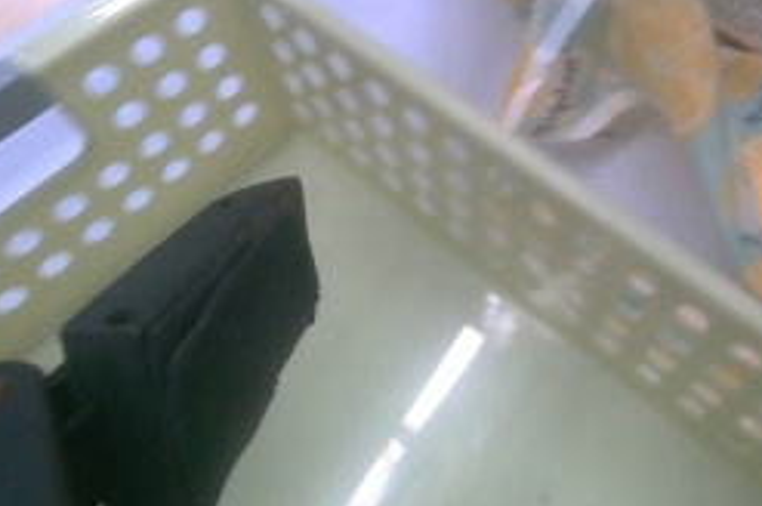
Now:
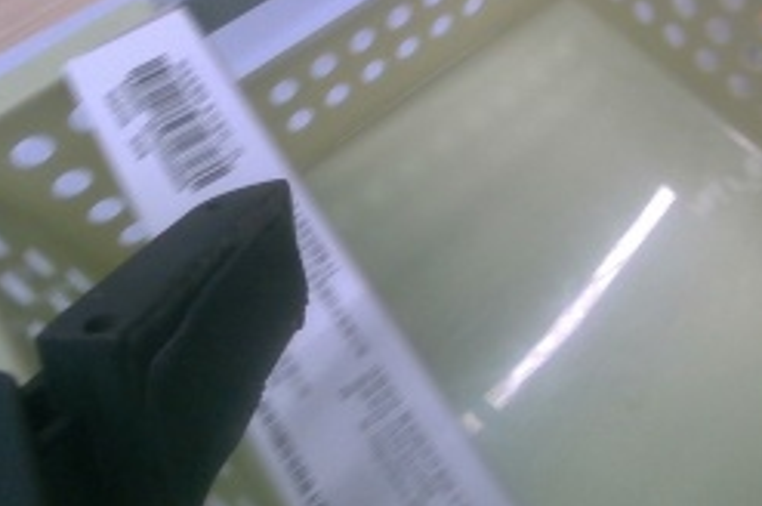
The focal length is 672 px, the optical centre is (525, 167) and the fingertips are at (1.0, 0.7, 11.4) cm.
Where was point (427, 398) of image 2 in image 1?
out of view
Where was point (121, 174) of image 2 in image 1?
out of view
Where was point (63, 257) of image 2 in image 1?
out of view
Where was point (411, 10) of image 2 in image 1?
[86, 197]
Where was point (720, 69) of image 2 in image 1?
[438, 214]
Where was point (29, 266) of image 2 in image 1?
out of view
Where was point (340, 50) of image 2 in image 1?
out of view
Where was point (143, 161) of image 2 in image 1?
out of view
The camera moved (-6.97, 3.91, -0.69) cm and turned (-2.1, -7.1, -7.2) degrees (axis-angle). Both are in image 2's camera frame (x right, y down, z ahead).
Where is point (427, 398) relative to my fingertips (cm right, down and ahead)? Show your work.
Match in image 1: out of view, so can't triangulate
Depth by eye ~ 11.2 cm
Right of the camera = (x - centre x) * depth / focal length = (427 - 525) * 11.2 / 672 = -1.6 cm
Down from the camera = (y - centre y) * depth / focal length = (398 - 167) * 11.2 / 672 = 3.8 cm
From the fingertips = (right, down, depth) - fingertips = (-1.6, 3.8, 11.2) - (1.0, 0.7, 11.4) = (-2.6, 3.1, -0.2) cm
Would closing now pinch that exact spot? no
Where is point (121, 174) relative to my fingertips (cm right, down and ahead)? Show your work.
Match in image 1: out of view, so can't triangulate
Depth by eye ~ 13.2 cm
Right of the camera = (x - centre x) * depth / focal length = (121 - 525) * 13.2 / 672 = -7.9 cm
Down from the camera = (y - centre y) * depth / focal length = (174 - 167) * 13.2 / 672 = 0.1 cm
From the fingertips = (right, down, depth) - fingertips = (-7.9, 0.1, 13.2) - (1.0, 0.7, 11.4) = (-8.9, -0.6, 1.8) cm
Would closing now pinch that exact spot? no
